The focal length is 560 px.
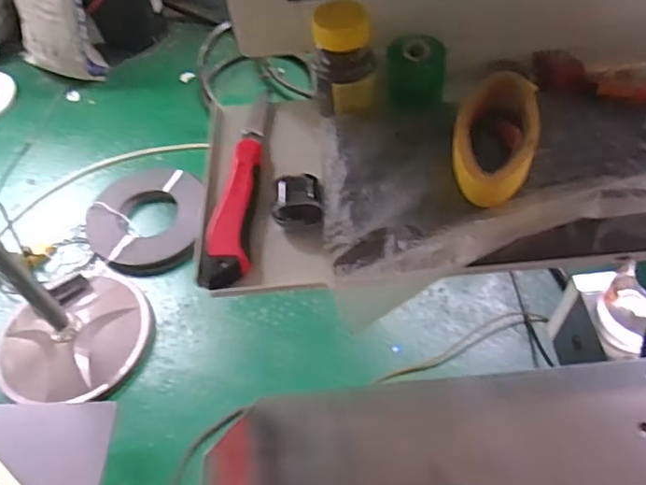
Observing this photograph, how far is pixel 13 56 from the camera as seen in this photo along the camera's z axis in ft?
8.067

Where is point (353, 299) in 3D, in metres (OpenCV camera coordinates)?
(0.022, 0.041, 0.401)

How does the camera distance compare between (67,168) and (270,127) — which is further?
(67,168)

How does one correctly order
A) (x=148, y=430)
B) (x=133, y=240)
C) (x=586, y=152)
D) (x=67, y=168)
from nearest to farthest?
(x=586, y=152) → (x=148, y=430) → (x=133, y=240) → (x=67, y=168)

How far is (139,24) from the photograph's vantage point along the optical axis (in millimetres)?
2342

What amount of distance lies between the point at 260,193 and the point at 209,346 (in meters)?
1.218

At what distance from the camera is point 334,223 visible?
1.417 ft

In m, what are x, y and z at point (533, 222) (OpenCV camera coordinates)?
(0.142, -0.013, 0.374)

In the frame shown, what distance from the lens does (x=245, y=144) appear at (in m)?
0.503

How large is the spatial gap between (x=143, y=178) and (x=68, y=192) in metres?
0.276

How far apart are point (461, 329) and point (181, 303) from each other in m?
0.816

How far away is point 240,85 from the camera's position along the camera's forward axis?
2172 millimetres

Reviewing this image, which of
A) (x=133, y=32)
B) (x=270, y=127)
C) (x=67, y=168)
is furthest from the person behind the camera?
(x=133, y=32)

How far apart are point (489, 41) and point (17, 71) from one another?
2.359m

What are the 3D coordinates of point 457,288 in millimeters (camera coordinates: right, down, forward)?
(398, 135, 1640)

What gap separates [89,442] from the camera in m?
1.325

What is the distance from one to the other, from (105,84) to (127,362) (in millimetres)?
1243

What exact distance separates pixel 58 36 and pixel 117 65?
0.810 feet

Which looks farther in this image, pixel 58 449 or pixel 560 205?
pixel 58 449

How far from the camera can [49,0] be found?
2.113 meters

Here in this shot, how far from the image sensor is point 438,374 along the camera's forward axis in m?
1.574

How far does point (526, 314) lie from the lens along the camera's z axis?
155.6 cm

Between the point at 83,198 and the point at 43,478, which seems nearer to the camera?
the point at 43,478
